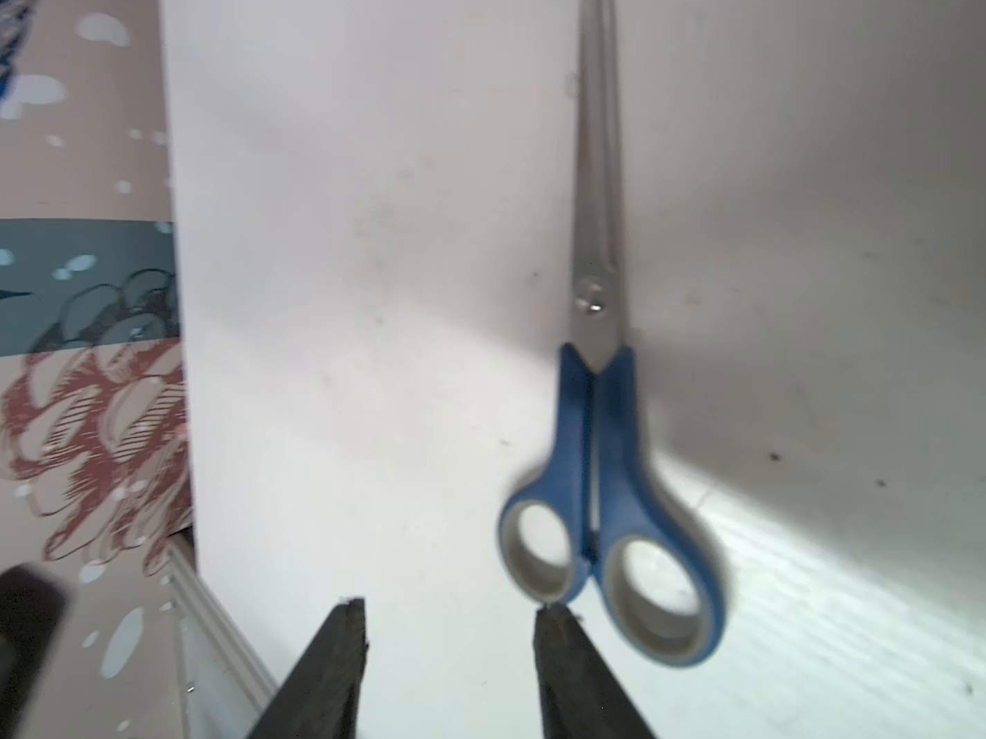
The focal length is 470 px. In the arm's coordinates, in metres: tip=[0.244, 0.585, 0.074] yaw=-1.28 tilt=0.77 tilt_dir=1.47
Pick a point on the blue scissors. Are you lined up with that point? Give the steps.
Blue scissors: at (605, 454)
Where the gripper would land if lowered straight down: (560, 527)
Offset right in the picture ≈ 0.012 m
Offset up in the picture ≈ 0.025 m
Picture right, in the arm's axes = (cos(yaw), sin(yaw)) = (cos(-1.28), sin(-1.28)) = (0.287, -0.958)
Picture up, in the arm's axes = (-sin(yaw), cos(yaw)) = (0.958, 0.287)
Move = offset right * picture right + offset up * picture up = 0.012 * (0.287, -0.958) + 0.025 * (0.958, 0.287) = (0.027, -0.004) m
New position = tip + move = (0.244, 0.585) + (0.027, -0.004) = (0.271, 0.581) m
Length of the move = sqrt(0.027^2 + (-0.004)^2) = 0.027 m
Lined up (within 0.02 m)? 0.027 >= 0.02, so no
